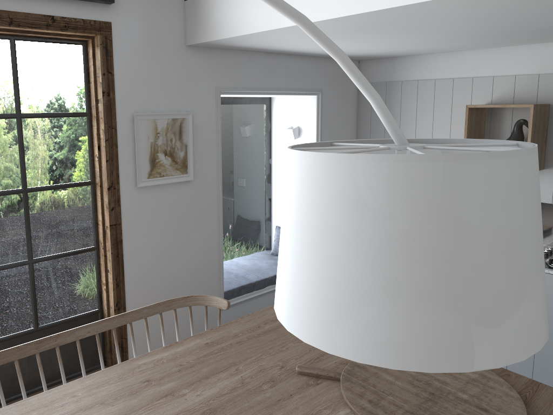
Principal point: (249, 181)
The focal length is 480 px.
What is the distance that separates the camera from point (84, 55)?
2.92m

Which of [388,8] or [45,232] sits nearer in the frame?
[388,8]

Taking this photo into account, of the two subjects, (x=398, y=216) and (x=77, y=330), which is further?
(x=77, y=330)

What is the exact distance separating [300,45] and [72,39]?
146 centimetres

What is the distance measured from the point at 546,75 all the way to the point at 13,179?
138 inches

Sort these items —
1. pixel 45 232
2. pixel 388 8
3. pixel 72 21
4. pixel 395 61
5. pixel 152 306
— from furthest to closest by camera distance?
pixel 395 61, pixel 45 232, pixel 72 21, pixel 152 306, pixel 388 8

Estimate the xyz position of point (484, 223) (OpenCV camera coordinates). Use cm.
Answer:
(31, 5, 63)

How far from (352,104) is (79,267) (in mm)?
2784

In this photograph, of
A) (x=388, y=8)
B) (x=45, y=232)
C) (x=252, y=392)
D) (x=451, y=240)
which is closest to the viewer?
(x=451, y=240)

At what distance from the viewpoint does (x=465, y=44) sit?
3284mm

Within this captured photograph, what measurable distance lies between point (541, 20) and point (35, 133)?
2785 millimetres

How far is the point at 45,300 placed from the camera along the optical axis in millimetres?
2944

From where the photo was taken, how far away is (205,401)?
1.63 meters

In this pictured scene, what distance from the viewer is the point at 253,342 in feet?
6.67

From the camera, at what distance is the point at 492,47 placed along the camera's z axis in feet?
11.5

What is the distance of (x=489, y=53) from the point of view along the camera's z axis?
356 centimetres

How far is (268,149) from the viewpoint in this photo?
4618 mm

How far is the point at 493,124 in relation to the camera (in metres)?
3.58

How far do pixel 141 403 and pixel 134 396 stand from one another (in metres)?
0.05

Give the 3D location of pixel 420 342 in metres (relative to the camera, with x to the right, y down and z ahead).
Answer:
(0.23, 0.21, 0.63)

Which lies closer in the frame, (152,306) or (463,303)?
(463,303)

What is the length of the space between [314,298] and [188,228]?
2.75 meters

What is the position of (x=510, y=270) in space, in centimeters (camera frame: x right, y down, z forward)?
(35, 12, 64)
